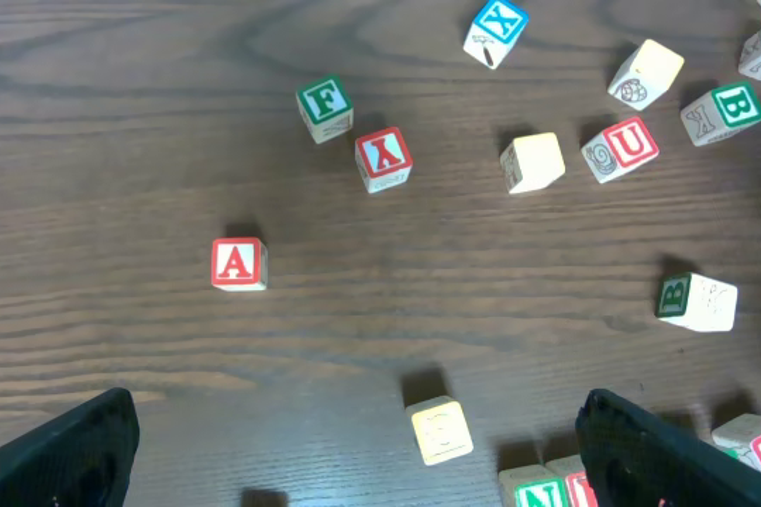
Laterally, the red-lettered cube seen at 240,269 lies away from the gripper tips by 3 inches left.
In the end effector's own frame, reaching the green-faced cube seen at 324,100 takes a move of 1 inch left, 1 inch up and 10 inches forward.
For the fingertips to be even with the red-lettered cube seen at 240,269, the arm must advance 7 inches.
